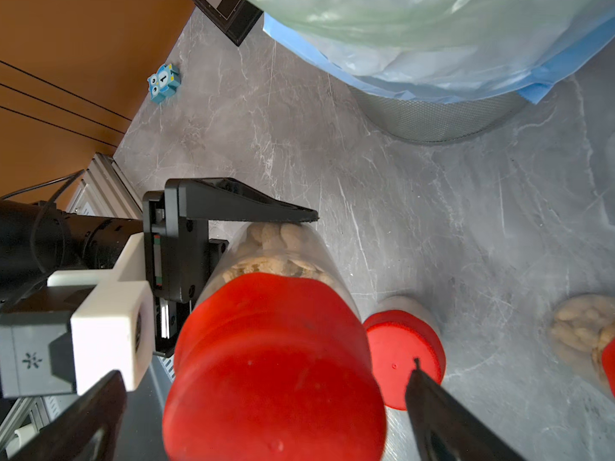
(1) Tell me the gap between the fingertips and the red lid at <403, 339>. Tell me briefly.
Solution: 0.179 m, roughly.
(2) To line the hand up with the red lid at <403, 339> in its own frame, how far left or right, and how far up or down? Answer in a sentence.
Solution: It's 0.110 m to the right and 0.094 m down in the gripper's frame.
